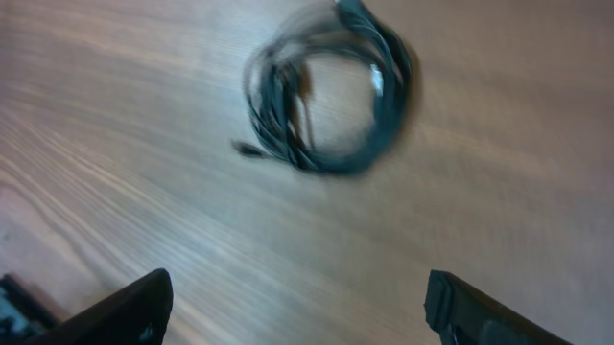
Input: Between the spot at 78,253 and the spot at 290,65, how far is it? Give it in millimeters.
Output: Close to 356 millimeters.
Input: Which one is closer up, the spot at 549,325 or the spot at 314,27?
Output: The spot at 549,325 is nearer.
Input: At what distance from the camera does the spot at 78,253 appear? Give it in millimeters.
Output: 389 millimeters.
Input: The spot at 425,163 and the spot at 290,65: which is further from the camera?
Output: It would be the spot at 290,65.
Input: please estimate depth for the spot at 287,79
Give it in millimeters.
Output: I'd estimate 270 millimeters.
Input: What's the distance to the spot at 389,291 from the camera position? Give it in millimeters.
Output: Its depth is about 235 millimeters.
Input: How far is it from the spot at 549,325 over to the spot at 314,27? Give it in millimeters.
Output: It comes to 273 millimeters.
